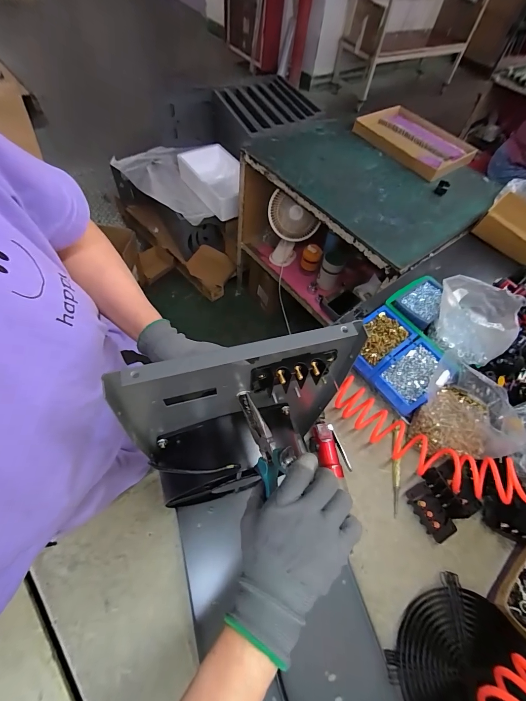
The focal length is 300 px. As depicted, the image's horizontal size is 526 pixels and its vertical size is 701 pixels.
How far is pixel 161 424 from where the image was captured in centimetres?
35.3

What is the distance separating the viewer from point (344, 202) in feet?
3.227

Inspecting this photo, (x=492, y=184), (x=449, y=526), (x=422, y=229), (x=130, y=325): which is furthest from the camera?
(x=492, y=184)

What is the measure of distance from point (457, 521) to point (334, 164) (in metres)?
1.176

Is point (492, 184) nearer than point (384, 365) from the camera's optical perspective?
No

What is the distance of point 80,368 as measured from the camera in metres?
0.268

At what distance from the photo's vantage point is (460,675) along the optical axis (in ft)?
1.353

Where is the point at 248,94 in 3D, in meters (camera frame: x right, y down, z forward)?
(-0.073, -1.342, 1.615)

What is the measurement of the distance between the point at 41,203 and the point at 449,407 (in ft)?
2.303

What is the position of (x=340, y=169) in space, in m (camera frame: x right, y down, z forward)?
(0.284, -0.661, 1.107)

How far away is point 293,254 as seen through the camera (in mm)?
1380

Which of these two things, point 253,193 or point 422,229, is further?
point 253,193

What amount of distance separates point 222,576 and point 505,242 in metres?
1.165

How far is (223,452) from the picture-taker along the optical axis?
0.391 m

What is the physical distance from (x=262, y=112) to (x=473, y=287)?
4.880 feet

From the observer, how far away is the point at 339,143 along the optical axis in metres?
1.197

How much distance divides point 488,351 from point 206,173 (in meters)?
1.589

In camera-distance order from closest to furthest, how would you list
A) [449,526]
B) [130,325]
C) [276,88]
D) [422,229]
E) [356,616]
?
[130,325]
[356,616]
[449,526]
[422,229]
[276,88]

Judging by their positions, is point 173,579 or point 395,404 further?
point 395,404

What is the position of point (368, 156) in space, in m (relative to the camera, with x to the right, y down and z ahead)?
(0.409, -0.747, 1.166)

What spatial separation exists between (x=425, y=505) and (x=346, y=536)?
37.3 centimetres

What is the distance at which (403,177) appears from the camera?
111.4cm

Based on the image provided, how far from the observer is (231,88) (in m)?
1.591
